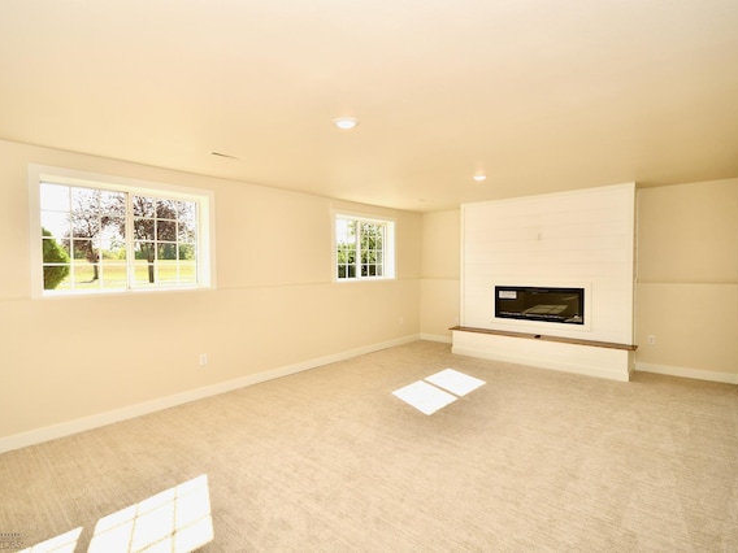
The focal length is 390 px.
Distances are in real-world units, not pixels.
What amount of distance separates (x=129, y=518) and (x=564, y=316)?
5.29 m

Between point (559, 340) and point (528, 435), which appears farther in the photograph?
point (559, 340)

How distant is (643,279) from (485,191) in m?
2.36

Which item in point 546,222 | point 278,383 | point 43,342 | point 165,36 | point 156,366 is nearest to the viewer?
point 165,36

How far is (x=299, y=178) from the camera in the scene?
431 centimetres

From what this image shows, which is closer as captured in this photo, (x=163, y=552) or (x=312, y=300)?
(x=163, y=552)

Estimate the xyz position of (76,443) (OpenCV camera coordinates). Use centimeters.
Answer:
(-235, 134, 305)

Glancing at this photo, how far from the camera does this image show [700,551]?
1.92 m

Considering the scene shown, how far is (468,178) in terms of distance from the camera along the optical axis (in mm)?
4410

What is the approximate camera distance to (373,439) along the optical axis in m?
3.12

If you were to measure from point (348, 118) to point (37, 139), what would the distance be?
7.99ft

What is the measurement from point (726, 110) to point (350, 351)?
4.80 metres

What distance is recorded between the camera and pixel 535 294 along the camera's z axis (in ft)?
18.5

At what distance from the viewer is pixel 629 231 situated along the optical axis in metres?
4.83

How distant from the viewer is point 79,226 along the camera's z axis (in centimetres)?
339

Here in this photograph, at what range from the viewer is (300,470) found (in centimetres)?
265

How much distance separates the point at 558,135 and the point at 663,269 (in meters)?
3.28

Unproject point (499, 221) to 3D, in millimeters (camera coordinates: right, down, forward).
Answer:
(1983, -842, 5924)

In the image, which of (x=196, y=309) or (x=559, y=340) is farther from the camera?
(x=559, y=340)

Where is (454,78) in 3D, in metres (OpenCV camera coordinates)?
(0.44, -1.04, 2.03)

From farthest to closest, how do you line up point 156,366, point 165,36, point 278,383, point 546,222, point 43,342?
point 546,222 → point 278,383 → point 156,366 → point 43,342 → point 165,36

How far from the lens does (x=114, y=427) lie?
3.36 m

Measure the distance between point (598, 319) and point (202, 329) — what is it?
16.1 ft
